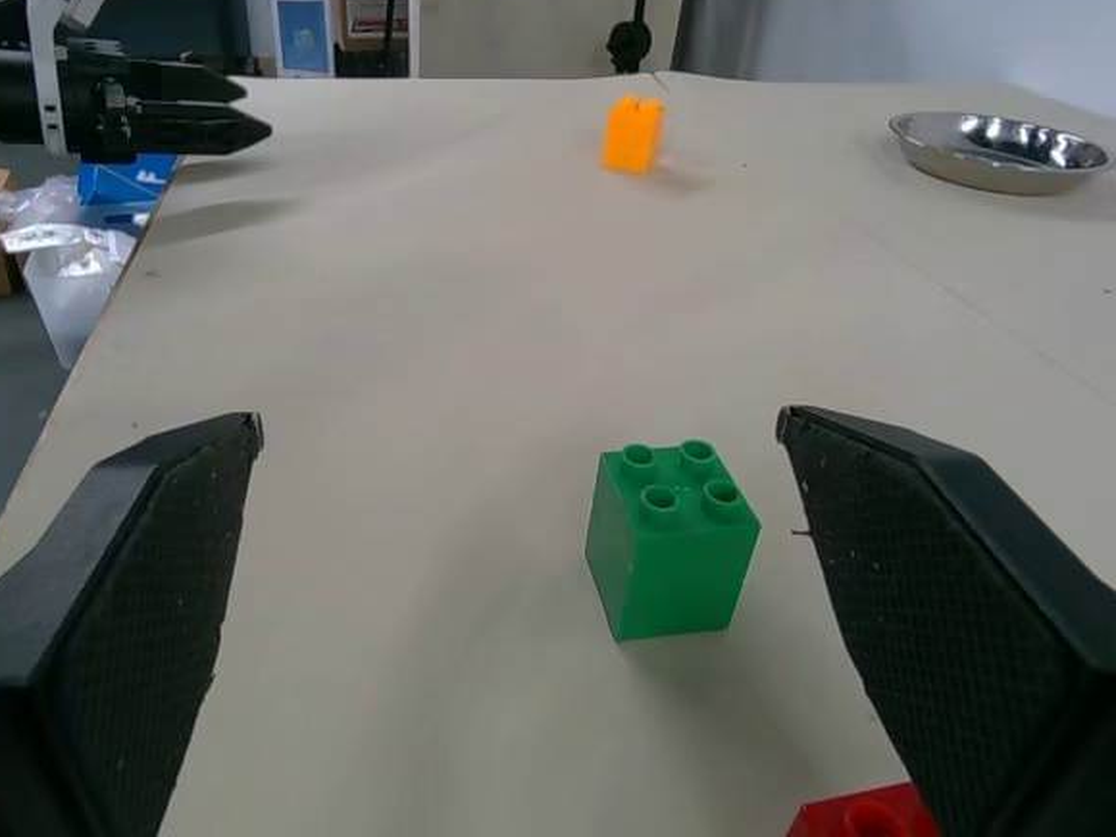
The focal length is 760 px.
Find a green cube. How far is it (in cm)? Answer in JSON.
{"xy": [670, 539], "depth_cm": 17.8}
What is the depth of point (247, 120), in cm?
44.4
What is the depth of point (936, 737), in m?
0.070
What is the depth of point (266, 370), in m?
0.293
